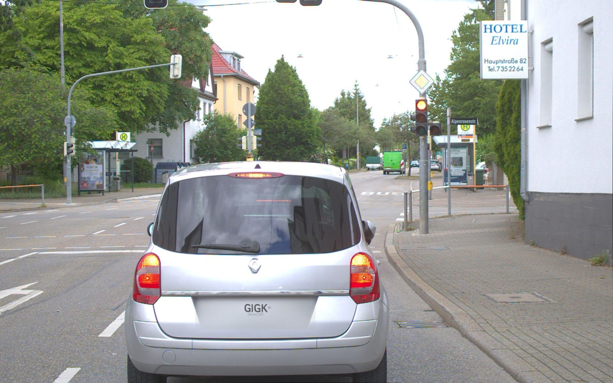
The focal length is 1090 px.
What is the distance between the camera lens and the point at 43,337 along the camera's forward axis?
10.00m

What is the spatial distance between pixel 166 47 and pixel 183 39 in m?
5.01

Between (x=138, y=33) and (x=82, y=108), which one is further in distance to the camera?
(x=138, y=33)

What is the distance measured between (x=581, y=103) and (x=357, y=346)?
36.1 ft

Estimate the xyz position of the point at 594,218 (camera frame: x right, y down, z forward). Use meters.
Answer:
(4.20, 0.45, 15.85)

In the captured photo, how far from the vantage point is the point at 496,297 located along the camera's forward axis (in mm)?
12144

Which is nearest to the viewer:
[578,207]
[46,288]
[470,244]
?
[46,288]

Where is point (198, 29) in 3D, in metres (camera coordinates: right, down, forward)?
(-7.10, -10.50, 73.06)

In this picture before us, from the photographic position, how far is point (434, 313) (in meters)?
11.7

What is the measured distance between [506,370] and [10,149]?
46.4 metres

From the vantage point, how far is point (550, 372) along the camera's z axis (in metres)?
8.01

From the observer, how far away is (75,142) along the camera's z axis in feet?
161

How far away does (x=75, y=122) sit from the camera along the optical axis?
52.1 metres

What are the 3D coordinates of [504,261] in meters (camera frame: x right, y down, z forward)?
(3.01, 1.10, 16.44)

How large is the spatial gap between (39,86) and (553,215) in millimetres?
40368

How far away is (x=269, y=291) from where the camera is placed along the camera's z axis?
21.4ft

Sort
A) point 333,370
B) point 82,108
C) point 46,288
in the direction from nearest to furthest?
point 333,370 < point 46,288 < point 82,108

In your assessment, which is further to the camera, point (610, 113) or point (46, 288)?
point (610, 113)

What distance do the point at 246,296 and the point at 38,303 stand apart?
6.63 metres

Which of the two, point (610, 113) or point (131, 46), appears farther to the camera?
point (131, 46)

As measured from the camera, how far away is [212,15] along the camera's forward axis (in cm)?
7338

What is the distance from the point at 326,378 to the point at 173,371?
90 cm

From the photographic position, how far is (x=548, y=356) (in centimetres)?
870
